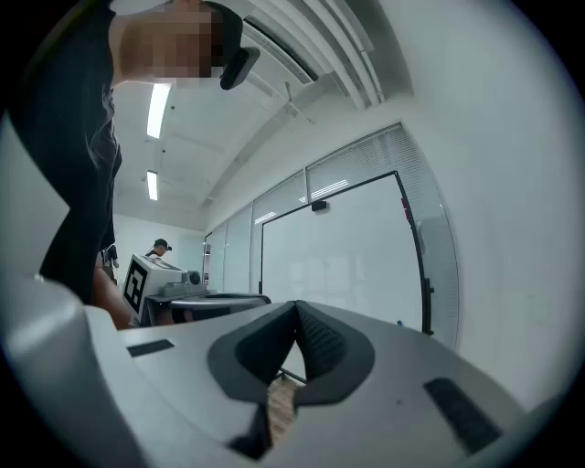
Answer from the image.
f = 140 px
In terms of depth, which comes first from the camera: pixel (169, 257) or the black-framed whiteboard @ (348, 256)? The black-framed whiteboard @ (348, 256).
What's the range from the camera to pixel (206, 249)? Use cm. 421 centimeters.
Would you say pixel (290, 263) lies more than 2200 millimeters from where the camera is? No.
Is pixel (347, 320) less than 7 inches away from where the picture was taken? Yes.
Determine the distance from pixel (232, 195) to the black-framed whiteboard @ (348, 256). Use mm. 3074 millimeters.
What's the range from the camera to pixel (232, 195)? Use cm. 304 centimeters.
